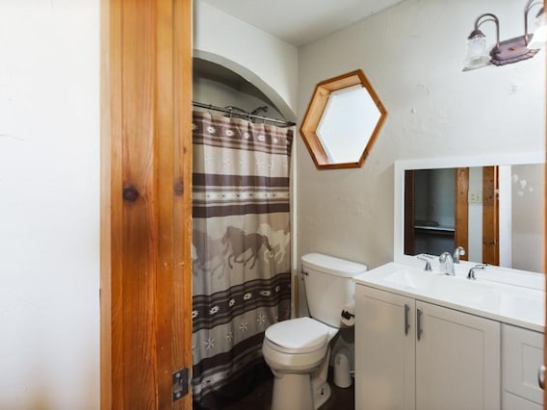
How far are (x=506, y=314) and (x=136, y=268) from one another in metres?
1.27

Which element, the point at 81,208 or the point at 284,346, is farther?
the point at 284,346

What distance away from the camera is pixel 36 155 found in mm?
583

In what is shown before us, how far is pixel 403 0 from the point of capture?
172 cm

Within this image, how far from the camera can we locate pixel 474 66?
4.39 ft

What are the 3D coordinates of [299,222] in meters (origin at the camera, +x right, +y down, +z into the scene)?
(0.21, 0.14, 2.40)

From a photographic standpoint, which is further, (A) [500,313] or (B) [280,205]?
(B) [280,205]

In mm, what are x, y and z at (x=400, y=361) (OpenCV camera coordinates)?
(596, 734, 1379)

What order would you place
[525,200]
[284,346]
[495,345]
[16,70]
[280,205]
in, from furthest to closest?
1. [280,205]
2. [284,346]
3. [525,200]
4. [495,345]
5. [16,70]

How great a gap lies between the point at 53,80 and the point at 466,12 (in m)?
1.83

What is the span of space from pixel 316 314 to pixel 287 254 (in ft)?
1.75

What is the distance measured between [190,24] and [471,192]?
154 centimetres

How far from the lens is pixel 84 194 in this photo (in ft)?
2.07

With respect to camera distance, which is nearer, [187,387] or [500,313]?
[187,387]

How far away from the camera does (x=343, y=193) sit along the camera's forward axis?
6.81 feet

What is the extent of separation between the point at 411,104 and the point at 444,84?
187 millimetres

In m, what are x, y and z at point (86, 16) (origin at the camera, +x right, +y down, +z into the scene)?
(-0.38, -0.38, 0.62)

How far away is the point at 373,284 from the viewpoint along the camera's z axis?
146cm

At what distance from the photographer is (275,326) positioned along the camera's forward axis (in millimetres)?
1882

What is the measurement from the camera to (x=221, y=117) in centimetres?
197

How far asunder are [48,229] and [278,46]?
209 centimetres

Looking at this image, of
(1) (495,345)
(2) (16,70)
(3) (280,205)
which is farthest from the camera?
(3) (280,205)

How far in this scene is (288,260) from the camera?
2387 mm
